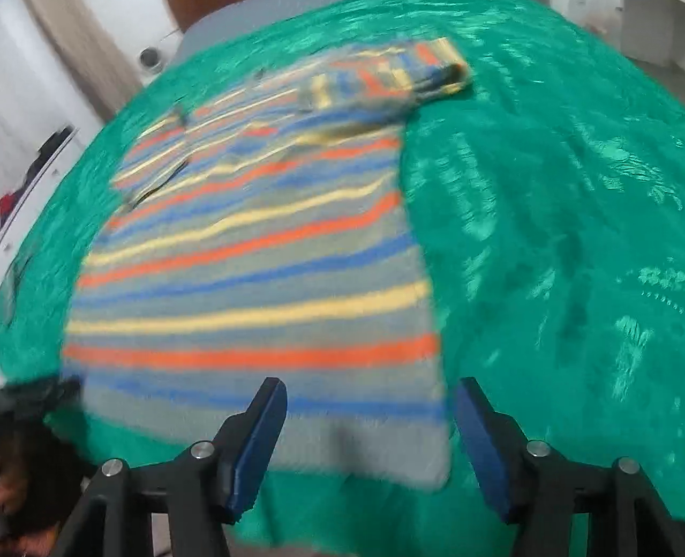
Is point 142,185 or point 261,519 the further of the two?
point 142,185

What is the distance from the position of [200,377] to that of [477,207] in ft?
0.635

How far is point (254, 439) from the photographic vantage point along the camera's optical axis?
8.3cm

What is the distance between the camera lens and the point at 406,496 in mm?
122

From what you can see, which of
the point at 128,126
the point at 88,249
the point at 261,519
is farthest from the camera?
the point at 128,126

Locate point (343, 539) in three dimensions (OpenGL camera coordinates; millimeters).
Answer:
(-2, -123, -121)

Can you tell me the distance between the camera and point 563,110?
210mm

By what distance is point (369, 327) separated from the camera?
6.44 inches

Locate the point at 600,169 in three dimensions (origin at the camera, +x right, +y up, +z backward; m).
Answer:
(0.175, 0.079, -0.168)

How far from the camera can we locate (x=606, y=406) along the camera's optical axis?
0.103 metres

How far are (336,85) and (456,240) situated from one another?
25.9 cm

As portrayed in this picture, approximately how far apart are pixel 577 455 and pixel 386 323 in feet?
0.368

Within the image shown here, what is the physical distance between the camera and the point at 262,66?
492 millimetres

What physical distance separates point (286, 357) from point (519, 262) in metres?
0.132

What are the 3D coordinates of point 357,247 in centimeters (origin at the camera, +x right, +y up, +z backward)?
(0.9, 1.8, -19.0)

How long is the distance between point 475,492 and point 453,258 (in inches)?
4.56

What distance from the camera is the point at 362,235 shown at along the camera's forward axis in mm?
193

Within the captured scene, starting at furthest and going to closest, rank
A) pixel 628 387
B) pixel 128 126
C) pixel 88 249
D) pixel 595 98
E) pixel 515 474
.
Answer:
pixel 128 126
pixel 88 249
pixel 595 98
pixel 628 387
pixel 515 474

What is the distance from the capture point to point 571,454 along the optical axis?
101mm

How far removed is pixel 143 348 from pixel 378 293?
176mm

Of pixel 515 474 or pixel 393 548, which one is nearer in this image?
pixel 515 474

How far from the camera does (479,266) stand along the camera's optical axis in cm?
15.9

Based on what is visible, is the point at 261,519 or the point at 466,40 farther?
the point at 466,40
